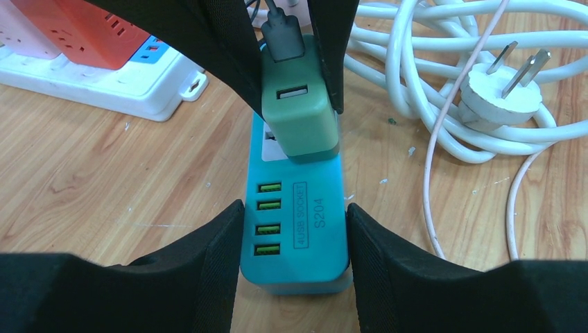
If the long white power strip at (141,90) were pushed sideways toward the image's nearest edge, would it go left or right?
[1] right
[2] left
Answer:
2
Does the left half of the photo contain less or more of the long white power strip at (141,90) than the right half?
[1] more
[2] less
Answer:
1
